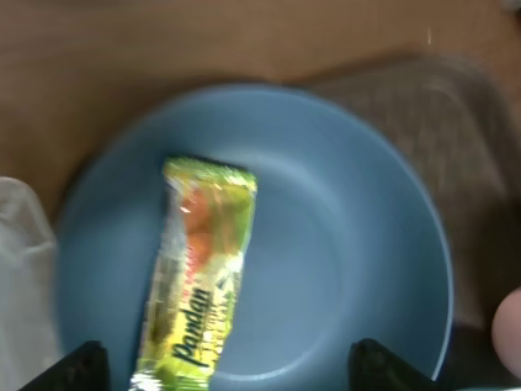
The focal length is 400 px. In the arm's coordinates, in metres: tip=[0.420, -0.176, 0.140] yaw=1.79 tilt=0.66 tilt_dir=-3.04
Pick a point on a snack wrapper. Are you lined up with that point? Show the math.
Snack wrapper: pixel (196, 280)
Going straight down, the gripper lands at: (201, 326)
Offset right in the picture ≈ -0.003 m
Offset up in the picture ≈ 0.024 m
Picture right, in the arm's axes = (cos(yaw), sin(yaw)) = (cos(1.79), sin(1.79)) = (-0.217, 0.976)
Picture up, in the arm's axes = (-sin(yaw), cos(yaw)) = (-0.976, -0.217)
Move = offset right × picture right + offset up × picture up = -0.003 × (-0.217, 0.976) + 0.024 × (-0.976, -0.217) = (-0.023, -0.008) m
New position = tip + move = (0.420, -0.176) + (-0.023, -0.008) = (0.397, -0.184) m
Distance to move = √((-0.023)² + (-0.008)²) = 0.024 m
Lined up (within 0.02 m)? 0.024 ≥ 0.02, so no
